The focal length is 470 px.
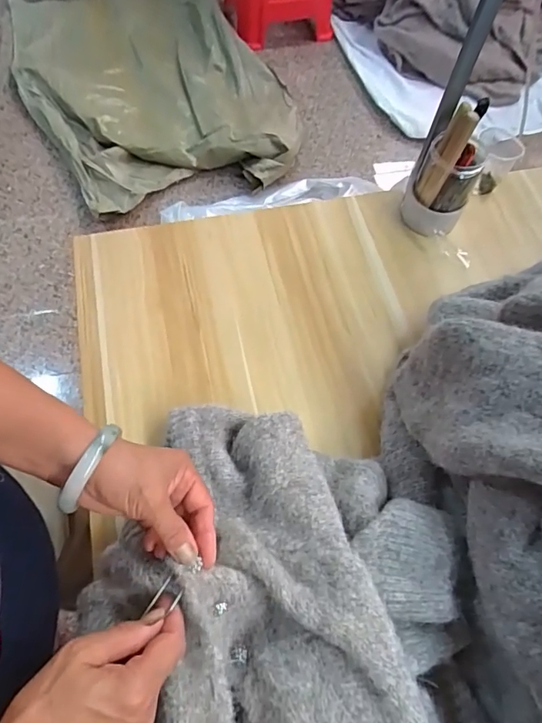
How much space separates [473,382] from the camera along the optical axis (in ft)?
1.384

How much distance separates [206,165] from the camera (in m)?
1.606

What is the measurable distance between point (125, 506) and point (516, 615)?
0.303m

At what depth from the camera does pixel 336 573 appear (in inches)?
14.79

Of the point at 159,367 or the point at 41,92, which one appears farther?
the point at 41,92

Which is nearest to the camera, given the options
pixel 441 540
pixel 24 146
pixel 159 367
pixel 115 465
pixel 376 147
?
pixel 115 465

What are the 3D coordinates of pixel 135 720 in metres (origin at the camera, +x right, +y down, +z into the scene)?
(-0.082, 0.216, 0.284)

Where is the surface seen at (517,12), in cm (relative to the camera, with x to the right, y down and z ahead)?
(112.0, -158.2, 213.8)

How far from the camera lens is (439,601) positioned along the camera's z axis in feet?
1.242

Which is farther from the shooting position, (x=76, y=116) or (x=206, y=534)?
(x=76, y=116)

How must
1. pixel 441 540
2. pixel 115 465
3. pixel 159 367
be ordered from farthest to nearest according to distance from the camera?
pixel 159 367, pixel 441 540, pixel 115 465

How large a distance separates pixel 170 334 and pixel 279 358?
140mm

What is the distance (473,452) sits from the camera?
1.252ft

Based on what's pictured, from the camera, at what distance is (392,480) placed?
0.475m

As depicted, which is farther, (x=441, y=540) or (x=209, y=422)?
(x=209, y=422)

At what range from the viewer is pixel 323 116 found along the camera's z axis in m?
1.931

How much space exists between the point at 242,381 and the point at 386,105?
6.046 ft

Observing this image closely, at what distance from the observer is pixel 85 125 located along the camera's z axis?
5.262ft

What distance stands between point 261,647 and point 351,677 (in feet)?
0.244

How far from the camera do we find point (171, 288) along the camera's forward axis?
613 millimetres

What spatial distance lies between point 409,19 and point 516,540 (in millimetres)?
2339

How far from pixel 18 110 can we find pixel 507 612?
1.988 metres

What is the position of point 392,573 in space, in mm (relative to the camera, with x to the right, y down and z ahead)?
(102, 178, 396)
